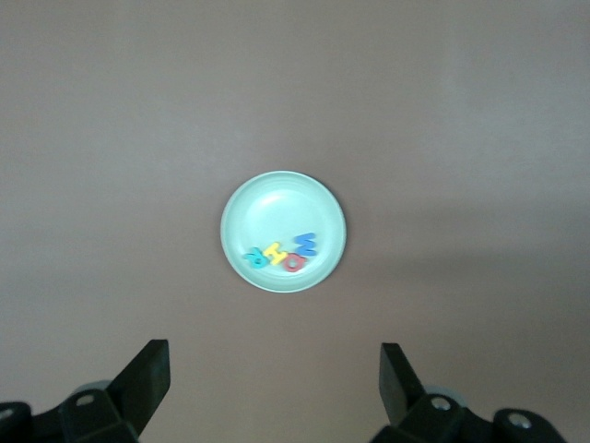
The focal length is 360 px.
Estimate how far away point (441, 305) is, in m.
0.610
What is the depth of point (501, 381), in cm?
62.3
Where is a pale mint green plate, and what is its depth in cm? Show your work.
Pixel: (279, 207)
Endpoints: (220, 231), (345, 231)
Span in pixels = 345 - 220 = 125 px
True span: about 20.2 cm
Depth = focal length * true span / span in pixels = 360 * 20.2 / 125 = 58.2 cm
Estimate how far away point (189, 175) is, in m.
0.598
